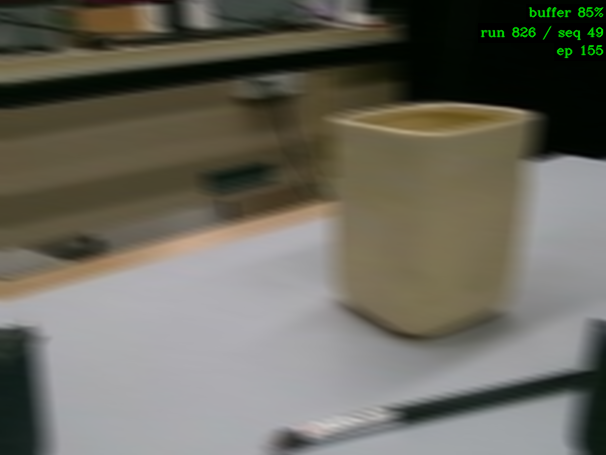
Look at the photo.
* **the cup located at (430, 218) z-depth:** 10.7 inches
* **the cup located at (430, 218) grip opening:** 3.8 inches
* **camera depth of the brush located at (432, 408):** 9.8 inches
